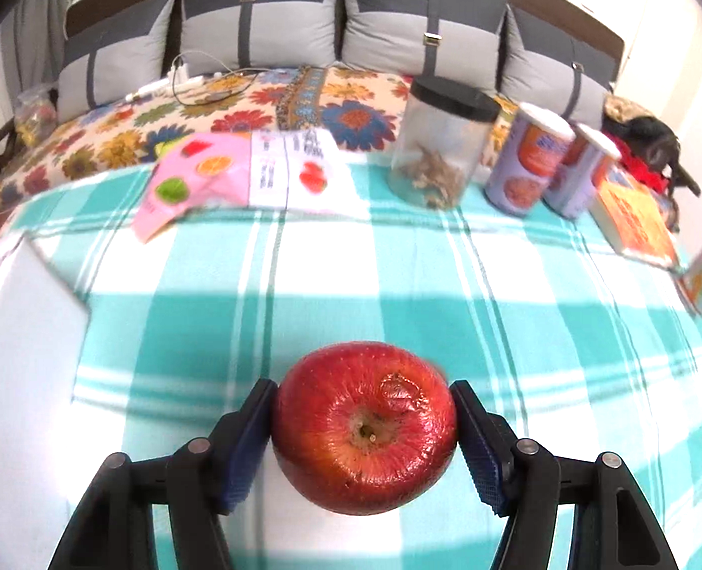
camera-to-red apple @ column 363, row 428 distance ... 3.4 inches.
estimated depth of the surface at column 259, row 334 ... 7.9 inches.
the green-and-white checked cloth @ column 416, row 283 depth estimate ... 9.3 inches.
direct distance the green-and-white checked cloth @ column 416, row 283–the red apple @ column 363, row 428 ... 6.4 inches.
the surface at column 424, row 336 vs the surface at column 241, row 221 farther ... The surface at column 241, row 221.
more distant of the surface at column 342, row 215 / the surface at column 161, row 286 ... The surface at column 342, row 215.
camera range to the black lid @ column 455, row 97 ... 8.3 inches.
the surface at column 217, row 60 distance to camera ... 28.8 inches.
